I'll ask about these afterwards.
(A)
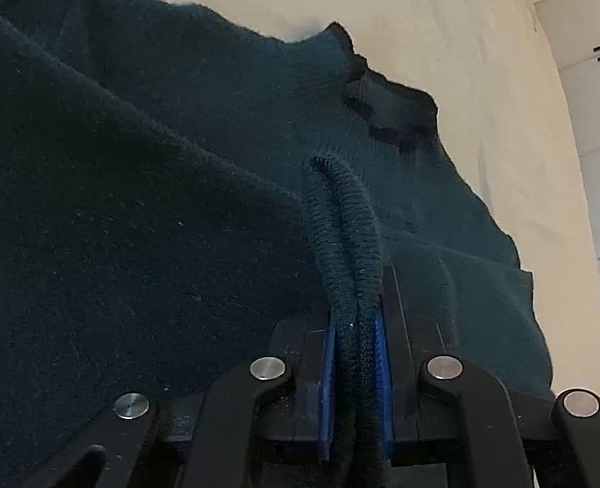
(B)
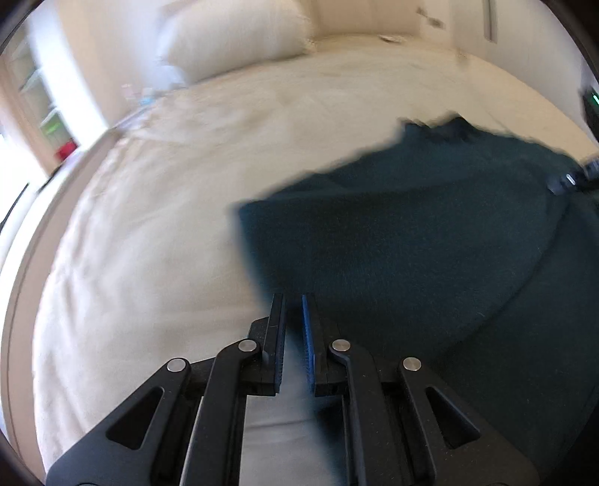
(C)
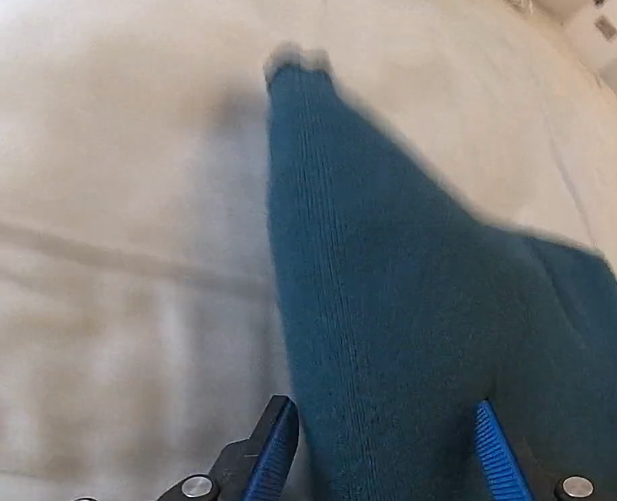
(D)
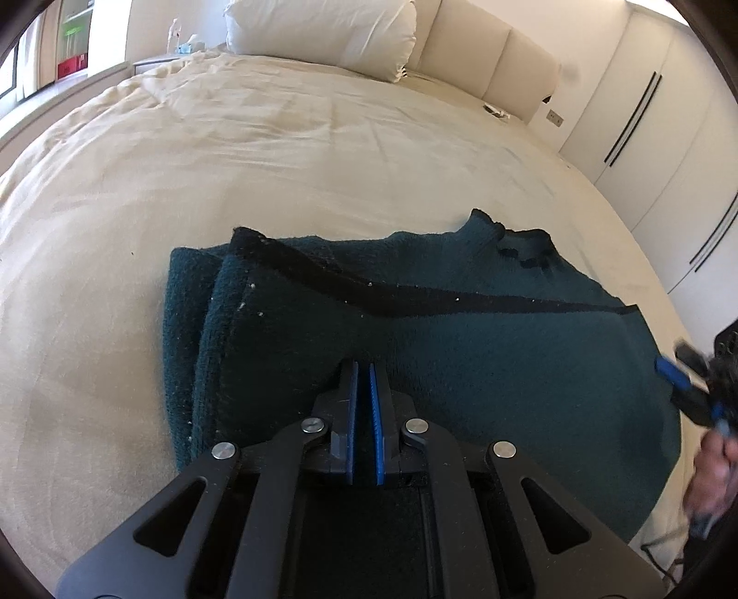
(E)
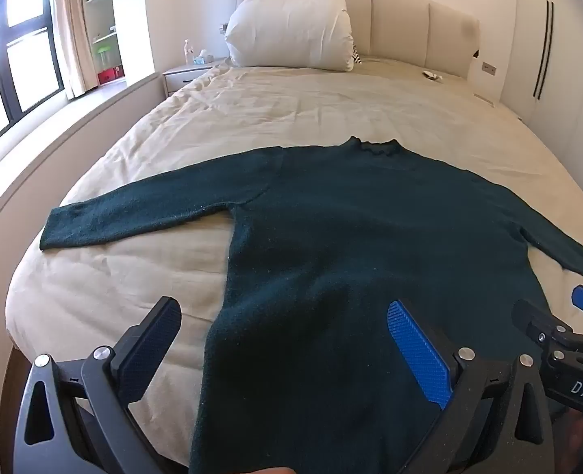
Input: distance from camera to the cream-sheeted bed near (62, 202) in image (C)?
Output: Roughly 5.8 inches.
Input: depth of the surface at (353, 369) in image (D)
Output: Roughly 4.2 inches.
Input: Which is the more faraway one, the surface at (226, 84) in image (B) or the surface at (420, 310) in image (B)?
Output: The surface at (226, 84) in image (B).
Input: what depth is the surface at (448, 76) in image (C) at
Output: Roughly 16.5 inches.
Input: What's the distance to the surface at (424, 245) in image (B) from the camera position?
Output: Roughly 5.9 inches.
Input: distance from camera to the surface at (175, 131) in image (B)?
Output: Roughly 16.2 inches.
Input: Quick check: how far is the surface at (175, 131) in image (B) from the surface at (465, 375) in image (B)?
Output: Roughly 22.7 inches.
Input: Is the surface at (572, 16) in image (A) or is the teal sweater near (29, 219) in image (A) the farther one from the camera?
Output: The surface at (572, 16) in image (A).
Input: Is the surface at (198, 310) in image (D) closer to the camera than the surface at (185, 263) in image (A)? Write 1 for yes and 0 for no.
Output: 1
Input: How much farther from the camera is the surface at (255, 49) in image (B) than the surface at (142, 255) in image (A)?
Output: 20.1 inches.
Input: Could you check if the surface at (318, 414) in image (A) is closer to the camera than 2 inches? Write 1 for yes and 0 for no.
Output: 0
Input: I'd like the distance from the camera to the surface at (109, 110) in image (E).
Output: Roughly 45.3 inches.
